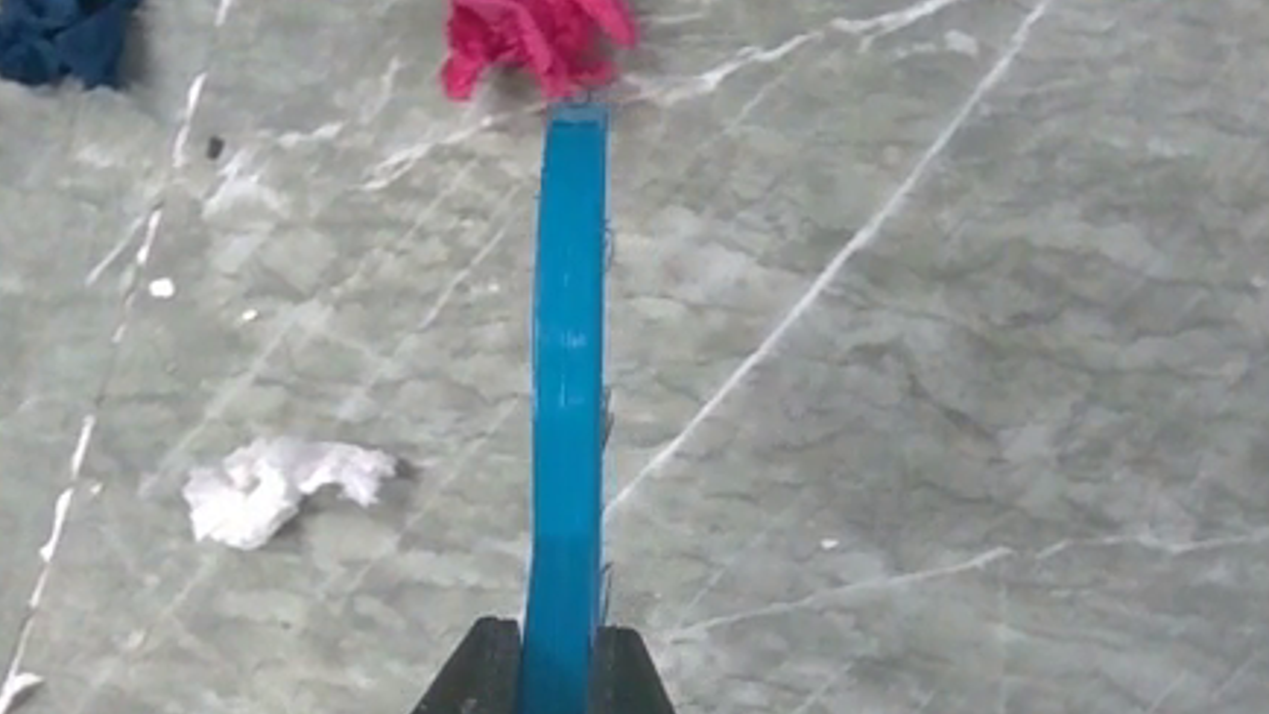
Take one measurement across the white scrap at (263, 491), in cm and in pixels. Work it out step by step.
Physical span ≈ 5.6 cm
Edge pixels: (192, 519), (369, 451)
Apparent span = sqrt((369 - 192)^2 + (519 - 451)^2) = 190 px
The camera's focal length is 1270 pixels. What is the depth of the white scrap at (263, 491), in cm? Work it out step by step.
Depth = focal length * physical span / apparent span = 1270 * 5.6 / 190 = 37.4 cm
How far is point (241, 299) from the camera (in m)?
0.36
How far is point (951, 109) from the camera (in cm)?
33.4
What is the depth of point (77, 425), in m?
0.37
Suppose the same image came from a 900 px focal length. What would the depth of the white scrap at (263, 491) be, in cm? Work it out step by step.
Depth = focal length * physical span / apparent span = 900 * 5.6 / 190 = 26.5 cm
